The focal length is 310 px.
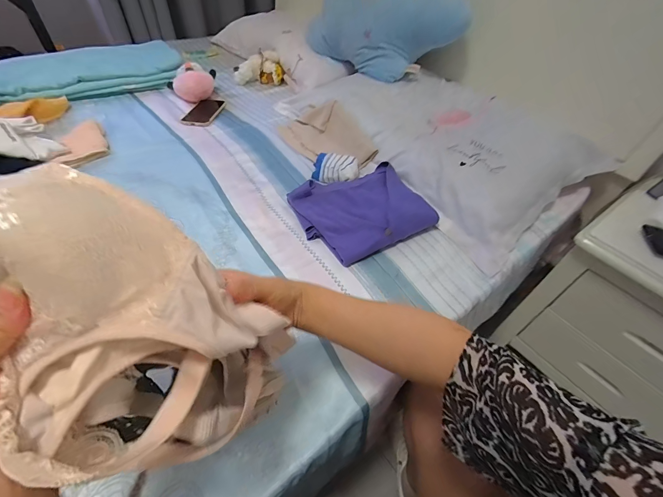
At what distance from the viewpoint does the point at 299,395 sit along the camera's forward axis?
41.8cm

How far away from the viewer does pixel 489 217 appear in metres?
0.596

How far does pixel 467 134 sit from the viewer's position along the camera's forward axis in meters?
0.697

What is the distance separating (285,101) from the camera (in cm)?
94.0

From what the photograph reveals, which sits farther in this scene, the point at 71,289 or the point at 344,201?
the point at 344,201

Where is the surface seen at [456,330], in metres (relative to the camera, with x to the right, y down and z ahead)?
(0.133, 0.088, 0.335)

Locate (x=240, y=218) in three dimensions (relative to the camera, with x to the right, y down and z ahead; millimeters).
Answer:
(-179, -60, 621)

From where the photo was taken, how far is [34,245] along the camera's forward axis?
171 mm

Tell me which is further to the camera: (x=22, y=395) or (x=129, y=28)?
(x=129, y=28)

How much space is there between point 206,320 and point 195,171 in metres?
0.583

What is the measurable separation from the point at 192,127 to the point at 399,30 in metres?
0.587

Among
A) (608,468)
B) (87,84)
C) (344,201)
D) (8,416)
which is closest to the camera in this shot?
(8,416)

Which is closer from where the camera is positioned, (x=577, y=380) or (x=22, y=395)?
(x=22, y=395)

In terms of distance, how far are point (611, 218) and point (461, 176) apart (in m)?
0.353

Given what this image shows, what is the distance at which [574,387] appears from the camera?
2.609 ft

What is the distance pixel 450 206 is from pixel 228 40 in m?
1.099

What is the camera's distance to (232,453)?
37.2 centimetres

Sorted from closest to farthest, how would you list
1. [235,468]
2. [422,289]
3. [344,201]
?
[235,468], [422,289], [344,201]

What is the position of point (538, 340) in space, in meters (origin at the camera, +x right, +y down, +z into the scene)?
(0.542, 0.241, 0.824)

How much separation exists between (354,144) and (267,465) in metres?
0.658

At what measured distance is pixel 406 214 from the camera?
0.588 m

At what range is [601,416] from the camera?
0.234 m

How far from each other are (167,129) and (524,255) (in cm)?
88.9
